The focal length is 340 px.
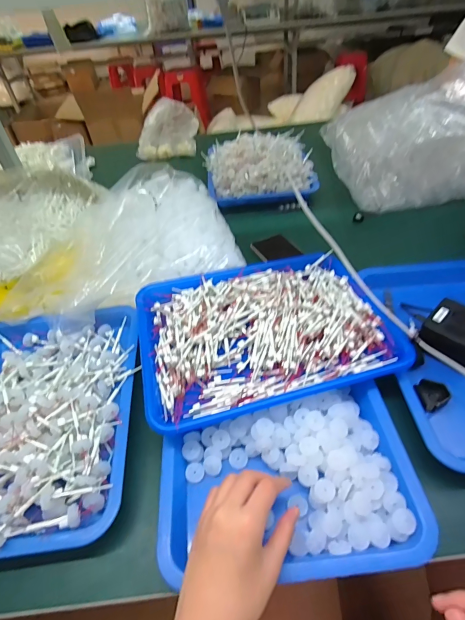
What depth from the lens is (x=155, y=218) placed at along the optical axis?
590mm

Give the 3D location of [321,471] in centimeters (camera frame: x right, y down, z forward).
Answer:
(9.7, 17.6, 37.1)

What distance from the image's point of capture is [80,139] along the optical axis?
2.871 ft

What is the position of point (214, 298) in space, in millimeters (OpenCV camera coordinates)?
(-26, -17, 499)

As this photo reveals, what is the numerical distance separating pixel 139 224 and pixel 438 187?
62.6cm

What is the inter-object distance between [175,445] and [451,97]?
2.828ft

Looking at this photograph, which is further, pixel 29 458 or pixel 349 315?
pixel 349 315

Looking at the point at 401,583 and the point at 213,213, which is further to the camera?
the point at 401,583

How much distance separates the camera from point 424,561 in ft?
0.98

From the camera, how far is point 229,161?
32.51 inches

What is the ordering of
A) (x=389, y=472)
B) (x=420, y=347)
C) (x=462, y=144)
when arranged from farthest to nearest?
1. (x=462, y=144)
2. (x=420, y=347)
3. (x=389, y=472)

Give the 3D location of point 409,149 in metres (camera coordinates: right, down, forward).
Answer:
(0.367, -0.333, 0.702)

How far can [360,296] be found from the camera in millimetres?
497

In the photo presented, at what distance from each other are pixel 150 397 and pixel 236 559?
0.638 ft

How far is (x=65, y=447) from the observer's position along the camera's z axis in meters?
0.39

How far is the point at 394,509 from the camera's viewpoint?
13.21 inches

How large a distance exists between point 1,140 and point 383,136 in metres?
0.82

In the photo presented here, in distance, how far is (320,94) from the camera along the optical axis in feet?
7.56

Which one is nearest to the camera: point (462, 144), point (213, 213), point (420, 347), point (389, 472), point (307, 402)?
point (389, 472)

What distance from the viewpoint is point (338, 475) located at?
1.171ft

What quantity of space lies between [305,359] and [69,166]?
0.83 m

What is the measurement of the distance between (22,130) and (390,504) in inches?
107.68

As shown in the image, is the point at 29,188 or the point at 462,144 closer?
the point at 29,188
